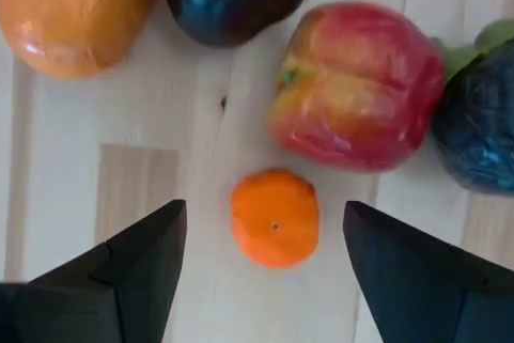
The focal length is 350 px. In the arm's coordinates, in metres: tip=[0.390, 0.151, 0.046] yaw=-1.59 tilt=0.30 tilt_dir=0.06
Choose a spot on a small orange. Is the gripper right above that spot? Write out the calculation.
Small orange: pixel (274, 205)
Where the gripper would land: (262, 195)
Gap right in the image ≈ 0.004 m
Gap up in the image ≈ -0.004 m
Image right, in the arm's axes = (cos(yaw), sin(yaw)) = (cos(-1.59), sin(-1.59)) = (-0.019, -1.000)
Image up, in the arm's axes = (-sin(yaw), cos(yaw)) = (1.000, -0.019)
Move = gap right × image right + gap up × image up = 0.004 × (-0.019, -1.000) + (-0.004) × (1.000, -0.019) = (-0.004, -0.004) m
New position = tip + move = (0.390, 0.151) + (-0.004, -0.004) = (0.386, 0.147) m
Length of the move = √((-0.004)² + (-0.004)²) = 0.006 m
Lined up (within 0.02 m)? 0.006 < 0.02, so yes
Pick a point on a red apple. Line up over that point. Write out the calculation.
Red apple: pixel (362, 74)
Where the gripper would land: (262, 195)
Gap right in the image ≈ 0.030 m
Gap up in the image ≈ 0.045 m
Image right, in the arm's axes = (cos(yaw), sin(yaw)) = (cos(-1.59), sin(-1.59)) = (-0.019, -1.000)
Image up, in the arm's axes = (-sin(yaw), cos(yaw)) = (1.000, -0.019)
Move = gap right × image right + gap up × image up = 0.030 × (-0.019, -1.000) + 0.045 × (1.000, -0.019) = (0.044, -0.031) m
New position = tip + move = (0.390, 0.151) + (0.044, -0.031) = (0.434, 0.120) m
Length of the move = √(0.044² + (-0.031)²) = 0.054 m
Already lined up (within 0.02 m)? 0.054 ≥ 0.02, so no
